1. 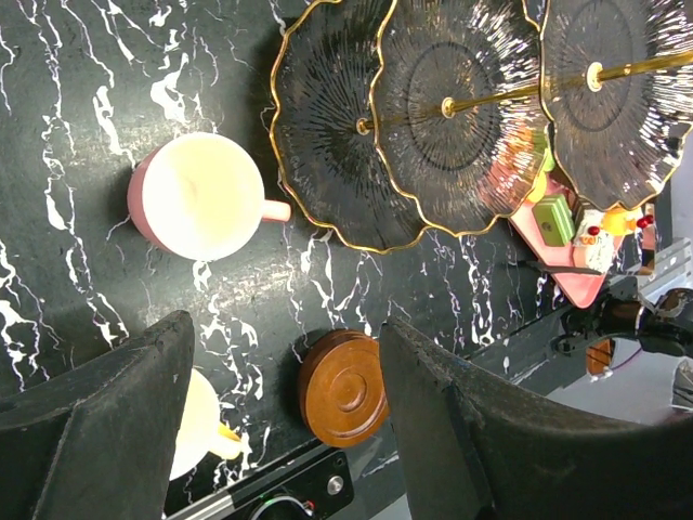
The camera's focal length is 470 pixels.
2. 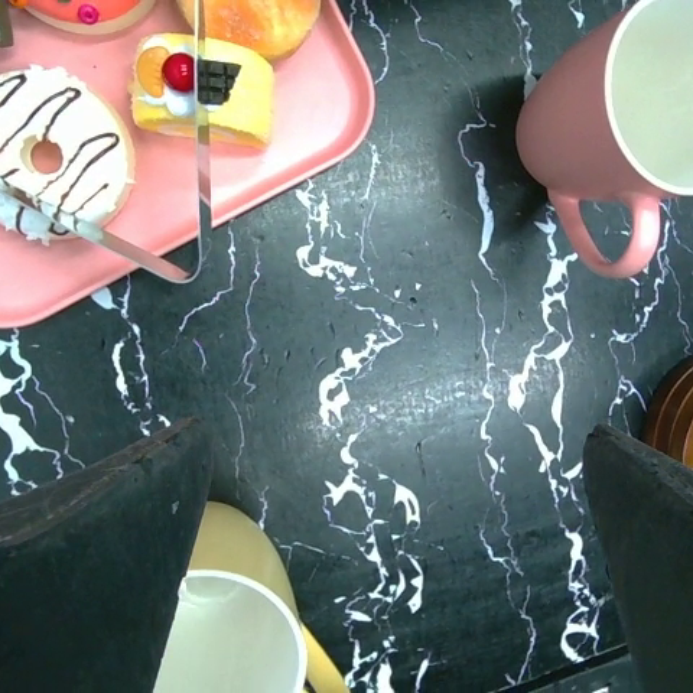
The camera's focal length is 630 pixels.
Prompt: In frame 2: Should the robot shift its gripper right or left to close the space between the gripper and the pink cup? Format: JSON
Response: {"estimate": "right"}

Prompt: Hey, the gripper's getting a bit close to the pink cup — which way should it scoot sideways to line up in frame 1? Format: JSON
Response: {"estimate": "left"}

